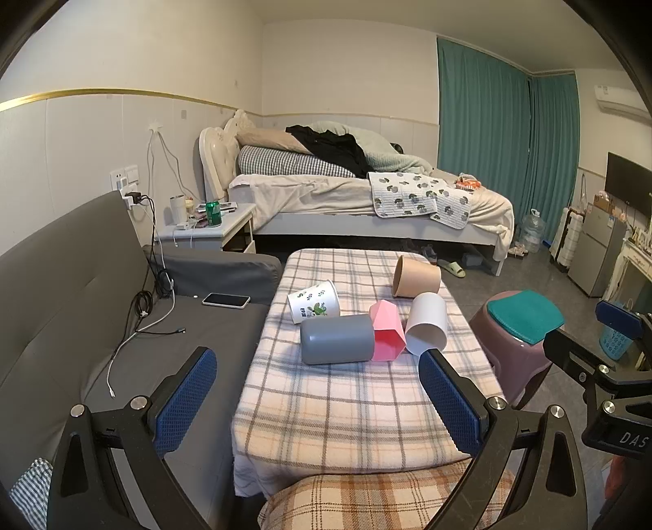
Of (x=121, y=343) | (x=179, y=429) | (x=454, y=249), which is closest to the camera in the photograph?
(x=179, y=429)

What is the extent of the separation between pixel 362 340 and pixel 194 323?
1.953ft

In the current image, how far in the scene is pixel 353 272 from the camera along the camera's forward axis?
0.60m

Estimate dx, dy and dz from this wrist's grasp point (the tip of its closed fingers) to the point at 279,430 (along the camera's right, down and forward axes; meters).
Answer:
(-0.045, 0.148, 0.132)

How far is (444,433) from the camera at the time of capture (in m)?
0.24

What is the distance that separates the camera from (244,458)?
0.24 m

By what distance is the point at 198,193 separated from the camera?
136.0 cm

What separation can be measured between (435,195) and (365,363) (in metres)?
1.32

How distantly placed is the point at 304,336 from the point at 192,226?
3.103 feet

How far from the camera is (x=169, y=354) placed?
0.60 m

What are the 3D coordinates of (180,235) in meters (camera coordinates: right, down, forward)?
(-0.598, -0.193, 0.977)

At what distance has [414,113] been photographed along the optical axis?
7.306 ft

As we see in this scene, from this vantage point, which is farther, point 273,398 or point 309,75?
point 309,75

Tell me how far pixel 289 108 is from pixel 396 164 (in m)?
1.54

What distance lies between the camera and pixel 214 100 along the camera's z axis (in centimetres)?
131.1

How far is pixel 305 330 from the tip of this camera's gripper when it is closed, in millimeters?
211

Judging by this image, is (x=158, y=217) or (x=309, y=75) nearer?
(x=158, y=217)

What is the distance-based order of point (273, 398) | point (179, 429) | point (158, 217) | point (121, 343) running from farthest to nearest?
point (158, 217), point (121, 343), point (273, 398), point (179, 429)

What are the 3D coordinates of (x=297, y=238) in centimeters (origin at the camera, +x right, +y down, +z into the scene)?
(-13.6, -29.4, 175.9)

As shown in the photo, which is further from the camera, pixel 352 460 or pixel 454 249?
pixel 454 249

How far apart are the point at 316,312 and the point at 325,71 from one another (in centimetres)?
286.3

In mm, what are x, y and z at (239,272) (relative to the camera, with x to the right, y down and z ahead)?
(-257, -26, 811)

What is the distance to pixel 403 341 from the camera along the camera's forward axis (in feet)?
1.11

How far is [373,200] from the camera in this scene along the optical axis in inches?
55.02

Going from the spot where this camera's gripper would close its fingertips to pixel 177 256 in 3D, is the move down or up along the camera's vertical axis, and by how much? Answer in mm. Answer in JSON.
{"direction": "up", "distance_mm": 120}

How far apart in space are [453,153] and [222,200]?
2650mm

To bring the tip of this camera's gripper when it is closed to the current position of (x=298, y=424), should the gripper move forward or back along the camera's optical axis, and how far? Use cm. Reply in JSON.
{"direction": "forward", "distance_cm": 14.2}
